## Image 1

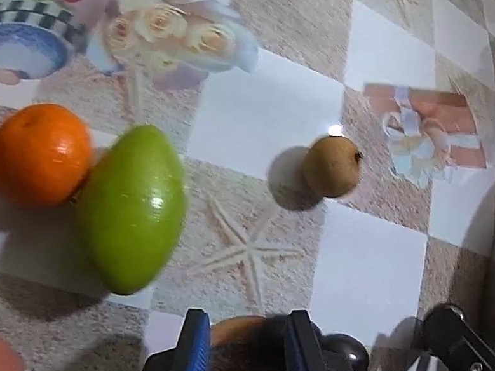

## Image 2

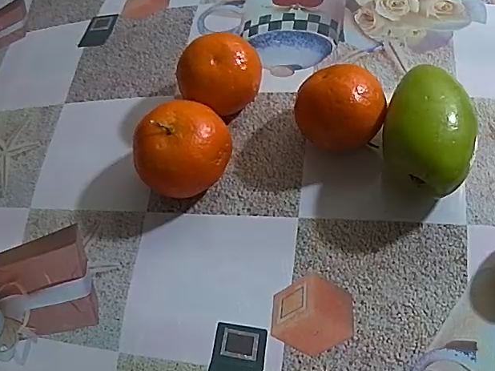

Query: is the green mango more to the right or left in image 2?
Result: Right
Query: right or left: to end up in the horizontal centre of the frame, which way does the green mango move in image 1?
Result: Right
